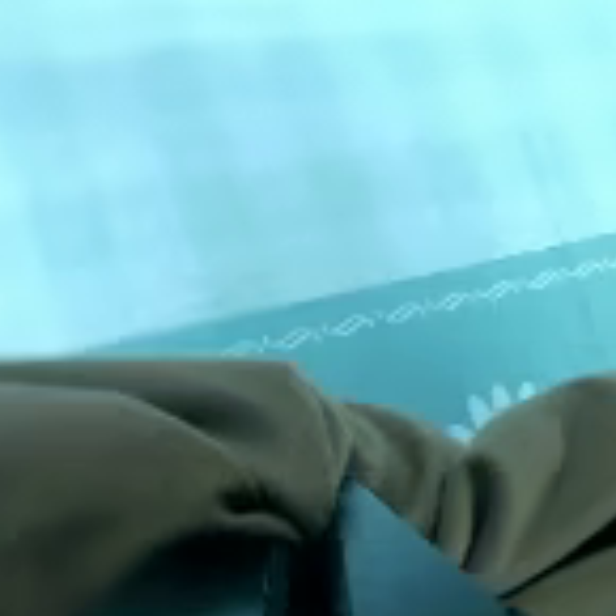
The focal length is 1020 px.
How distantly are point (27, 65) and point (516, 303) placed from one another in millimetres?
299

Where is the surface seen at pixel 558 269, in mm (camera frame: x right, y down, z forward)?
(152, -23, 619)

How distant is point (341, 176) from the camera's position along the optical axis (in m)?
0.577

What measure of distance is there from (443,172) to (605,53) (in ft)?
0.555

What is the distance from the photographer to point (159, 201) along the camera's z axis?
0.527 m

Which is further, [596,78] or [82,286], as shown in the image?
[596,78]

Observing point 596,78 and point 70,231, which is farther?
point 596,78

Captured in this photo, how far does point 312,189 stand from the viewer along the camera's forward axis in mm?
567

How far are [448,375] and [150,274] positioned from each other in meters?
0.173

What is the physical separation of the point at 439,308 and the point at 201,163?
154mm

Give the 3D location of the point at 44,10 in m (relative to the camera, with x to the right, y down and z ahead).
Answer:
(-0.136, -0.154, 0.537)

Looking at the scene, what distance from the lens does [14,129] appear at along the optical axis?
20.04 inches

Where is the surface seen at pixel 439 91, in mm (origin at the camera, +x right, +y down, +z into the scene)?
(80, -131, 623)

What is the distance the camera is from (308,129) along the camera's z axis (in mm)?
578

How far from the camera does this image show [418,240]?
585 millimetres

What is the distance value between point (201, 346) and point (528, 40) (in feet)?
1.032

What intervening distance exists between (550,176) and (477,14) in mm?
113

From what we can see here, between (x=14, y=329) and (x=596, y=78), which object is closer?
(x=14, y=329)

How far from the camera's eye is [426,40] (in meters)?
0.631

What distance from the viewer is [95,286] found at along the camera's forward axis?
1.631 ft

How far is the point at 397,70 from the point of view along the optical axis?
2.020 feet
